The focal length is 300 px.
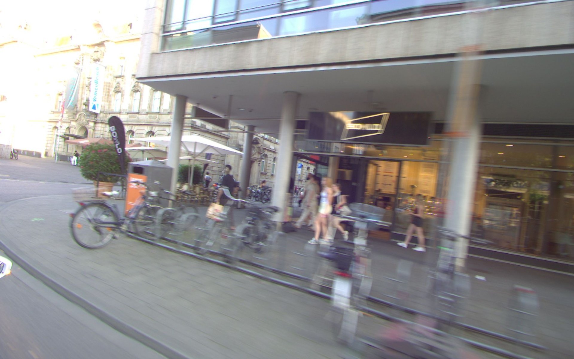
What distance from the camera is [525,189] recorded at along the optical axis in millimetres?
11655

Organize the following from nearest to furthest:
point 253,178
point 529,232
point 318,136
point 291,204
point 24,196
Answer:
1. point 318,136
2. point 291,204
3. point 24,196
4. point 529,232
5. point 253,178

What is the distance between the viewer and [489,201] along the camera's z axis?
1168 cm

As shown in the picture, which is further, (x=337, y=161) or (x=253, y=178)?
(x=253, y=178)

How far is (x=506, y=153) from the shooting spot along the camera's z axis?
416 inches

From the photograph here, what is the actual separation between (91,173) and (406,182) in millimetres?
13974

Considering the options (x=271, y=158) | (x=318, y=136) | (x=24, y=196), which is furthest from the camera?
(x=271, y=158)

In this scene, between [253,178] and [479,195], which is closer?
[479,195]

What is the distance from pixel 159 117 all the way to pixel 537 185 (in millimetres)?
35339

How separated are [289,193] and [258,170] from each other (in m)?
32.2

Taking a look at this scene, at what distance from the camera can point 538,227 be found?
1137cm

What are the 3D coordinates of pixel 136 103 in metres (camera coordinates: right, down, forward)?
(-19.33, -10.32, 37.57)

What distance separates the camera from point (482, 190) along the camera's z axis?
1233 cm

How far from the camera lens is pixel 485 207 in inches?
462

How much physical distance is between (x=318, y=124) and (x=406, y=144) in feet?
7.35

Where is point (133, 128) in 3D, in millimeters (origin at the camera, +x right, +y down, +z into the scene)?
(-19486, -7126, 37107)

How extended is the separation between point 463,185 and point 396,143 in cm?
160

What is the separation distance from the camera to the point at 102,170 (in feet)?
37.1

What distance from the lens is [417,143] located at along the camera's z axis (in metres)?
6.52

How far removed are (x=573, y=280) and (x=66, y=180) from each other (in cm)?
2379

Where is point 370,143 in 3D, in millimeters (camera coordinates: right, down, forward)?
(1947, -994, 6974)

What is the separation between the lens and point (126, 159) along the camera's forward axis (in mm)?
11934

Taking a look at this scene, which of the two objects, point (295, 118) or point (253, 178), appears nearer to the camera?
point (295, 118)
